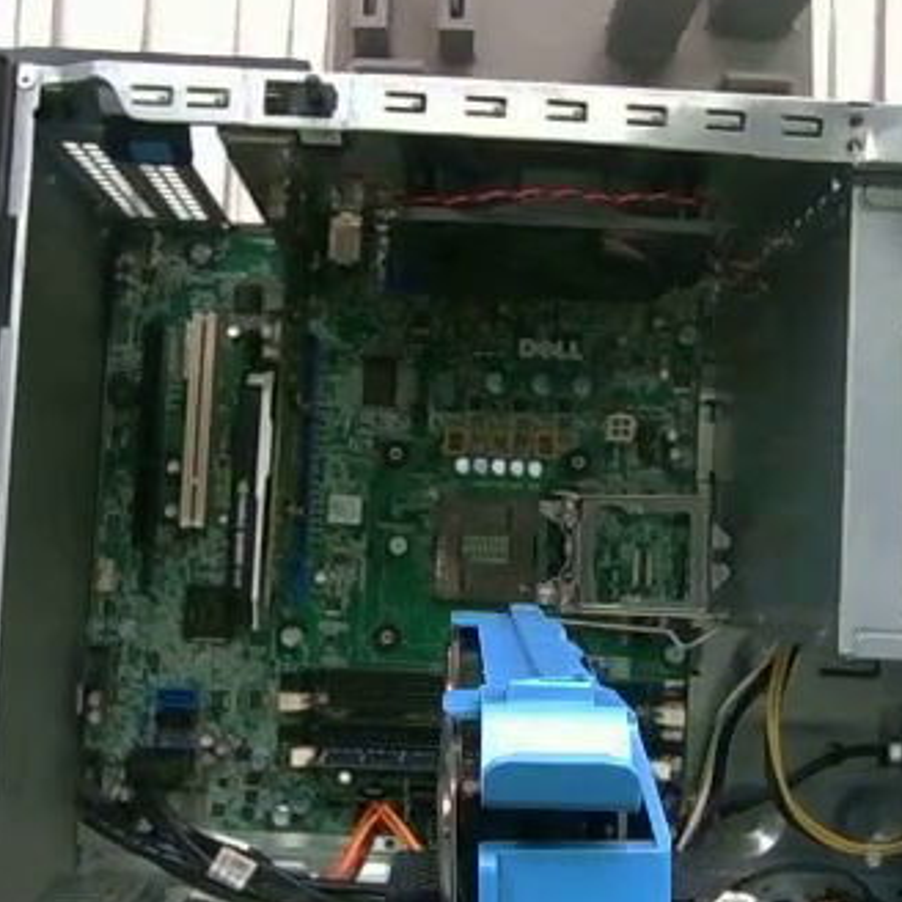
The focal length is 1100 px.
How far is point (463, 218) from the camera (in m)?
0.310
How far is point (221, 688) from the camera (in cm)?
43.7
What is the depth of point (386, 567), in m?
0.443
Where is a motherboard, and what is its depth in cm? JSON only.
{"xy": [347, 457], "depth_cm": 44.5}
